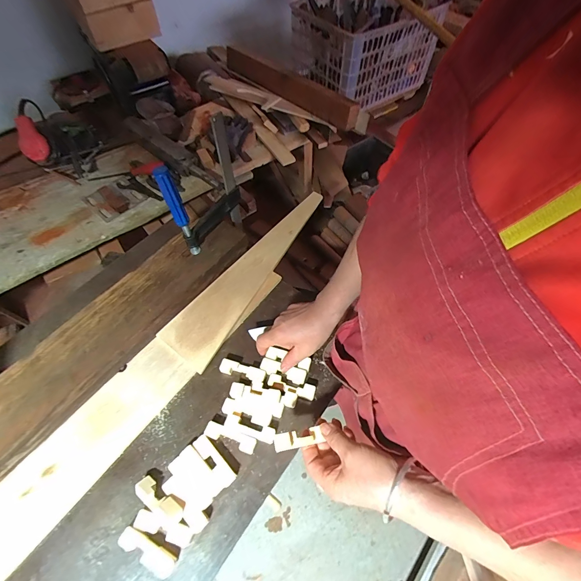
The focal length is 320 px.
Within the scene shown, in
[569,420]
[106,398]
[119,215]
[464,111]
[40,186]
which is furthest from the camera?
[40,186]

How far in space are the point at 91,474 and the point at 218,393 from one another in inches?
8.09

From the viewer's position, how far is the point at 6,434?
43.7 centimetres

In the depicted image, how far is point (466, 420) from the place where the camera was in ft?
0.60

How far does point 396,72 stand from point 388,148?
0.76 meters

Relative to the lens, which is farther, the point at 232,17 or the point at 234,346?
the point at 232,17

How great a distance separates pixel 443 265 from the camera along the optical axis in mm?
188

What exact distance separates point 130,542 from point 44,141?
38.79 inches

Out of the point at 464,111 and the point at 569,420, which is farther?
the point at 464,111

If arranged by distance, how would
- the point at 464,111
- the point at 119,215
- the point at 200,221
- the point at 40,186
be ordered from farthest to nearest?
the point at 40,186
the point at 119,215
the point at 200,221
the point at 464,111

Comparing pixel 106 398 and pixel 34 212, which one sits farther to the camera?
pixel 34 212

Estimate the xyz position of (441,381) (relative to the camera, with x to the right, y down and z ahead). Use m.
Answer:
(0.093, 0.056, 0.195)

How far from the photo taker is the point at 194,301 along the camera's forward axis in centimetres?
60.0

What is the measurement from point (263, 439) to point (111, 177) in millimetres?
896

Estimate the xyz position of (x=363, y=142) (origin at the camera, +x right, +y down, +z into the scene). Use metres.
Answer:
(0.412, -0.833, 1.778)

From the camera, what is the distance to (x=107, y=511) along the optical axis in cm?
43.9

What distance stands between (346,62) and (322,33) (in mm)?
264

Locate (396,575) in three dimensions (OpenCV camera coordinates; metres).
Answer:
(0.332, 0.896, 0.992)

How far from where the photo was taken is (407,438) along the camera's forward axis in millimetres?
241

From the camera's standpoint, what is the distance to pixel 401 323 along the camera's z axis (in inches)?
8.55

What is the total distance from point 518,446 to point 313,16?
4.621 feet

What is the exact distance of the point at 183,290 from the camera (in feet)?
1.89

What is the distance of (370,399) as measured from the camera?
1.267 feet
